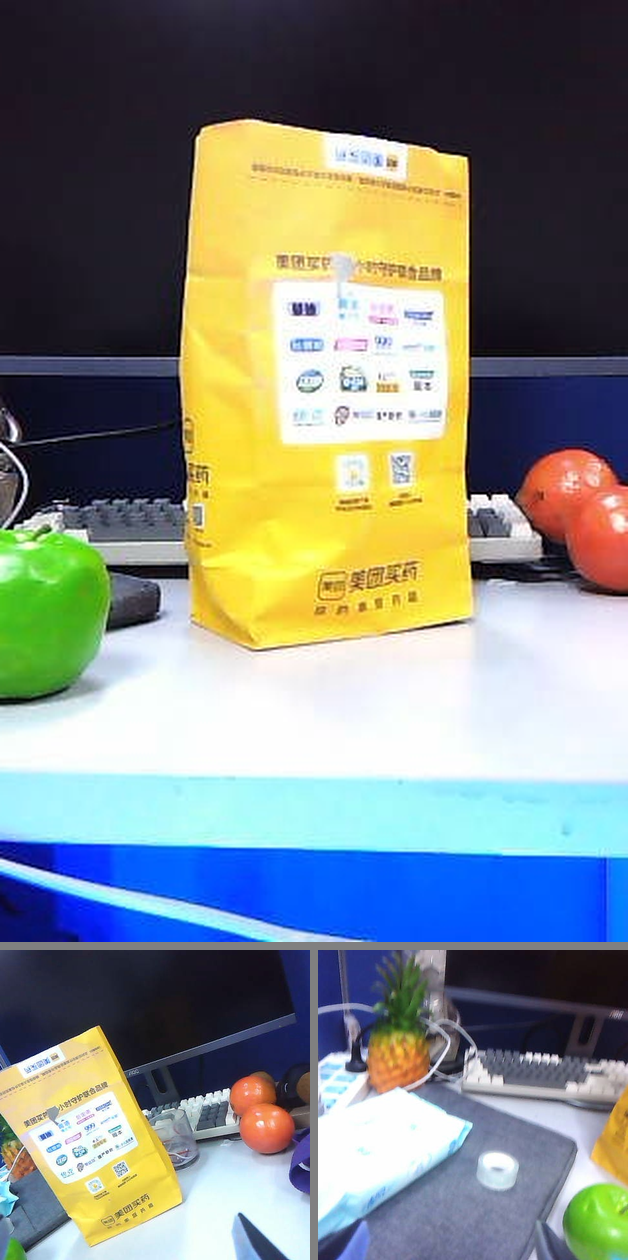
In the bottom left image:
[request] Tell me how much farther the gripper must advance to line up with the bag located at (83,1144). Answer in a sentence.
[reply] Along where the gripper points, the separation between its tips and the bag located at (83,1144) is 0.235 m.
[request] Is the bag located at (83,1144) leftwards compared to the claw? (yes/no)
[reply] yes
